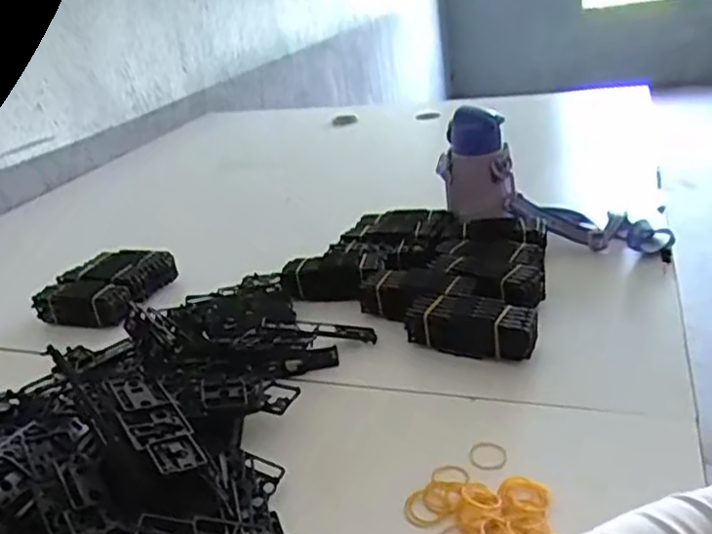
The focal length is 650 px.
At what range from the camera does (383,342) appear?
2.287ft

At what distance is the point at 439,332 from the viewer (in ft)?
2.188

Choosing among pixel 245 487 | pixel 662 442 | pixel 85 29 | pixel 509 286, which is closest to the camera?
pixel 245 487

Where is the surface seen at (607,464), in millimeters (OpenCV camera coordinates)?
(230, 181, 598)

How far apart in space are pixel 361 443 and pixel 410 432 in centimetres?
4.8

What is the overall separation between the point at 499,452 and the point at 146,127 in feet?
5.106

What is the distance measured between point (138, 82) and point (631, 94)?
4.735 ft

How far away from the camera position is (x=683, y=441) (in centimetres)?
57.5

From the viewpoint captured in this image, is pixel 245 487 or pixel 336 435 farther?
pixel 336 435

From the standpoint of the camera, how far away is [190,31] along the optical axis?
1.939 meters

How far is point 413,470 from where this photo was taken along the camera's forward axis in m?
0.625

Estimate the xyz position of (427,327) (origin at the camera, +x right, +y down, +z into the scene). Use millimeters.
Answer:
(74, 63, 672)

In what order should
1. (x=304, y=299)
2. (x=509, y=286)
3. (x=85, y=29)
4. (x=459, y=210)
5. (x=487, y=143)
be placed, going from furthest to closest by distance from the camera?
(x=85, y=29), (x=459, y=210), (x=487, y=143), (x=304, y=299), (x=509, y=286)

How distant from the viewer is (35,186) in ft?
4.751

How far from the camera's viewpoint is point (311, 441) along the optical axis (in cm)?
62.5

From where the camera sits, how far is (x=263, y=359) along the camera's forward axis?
64.4cm

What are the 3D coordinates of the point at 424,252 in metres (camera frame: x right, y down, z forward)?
(0.084, -0.017, 0.799)

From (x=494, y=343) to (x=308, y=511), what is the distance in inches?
9.39

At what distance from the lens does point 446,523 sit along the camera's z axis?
467 mm

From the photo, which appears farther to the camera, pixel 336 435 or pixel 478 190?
pixel 478 190

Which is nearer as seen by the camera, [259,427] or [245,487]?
[245,487]

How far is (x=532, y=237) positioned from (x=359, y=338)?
0.272 m

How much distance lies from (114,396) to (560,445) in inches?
15.49
